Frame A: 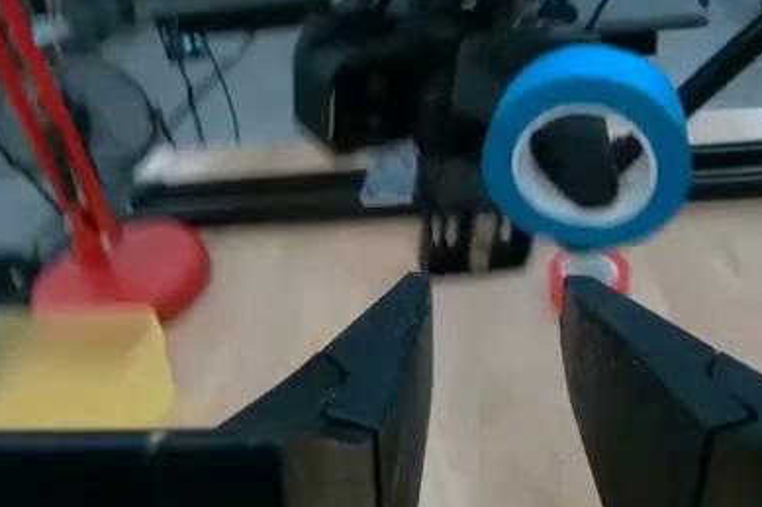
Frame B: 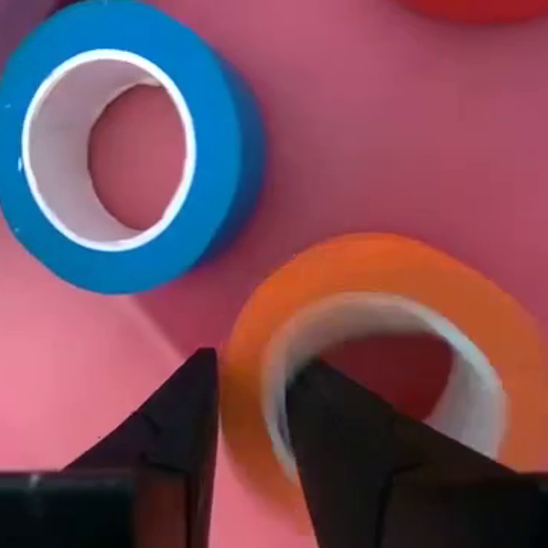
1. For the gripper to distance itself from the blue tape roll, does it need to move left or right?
Right
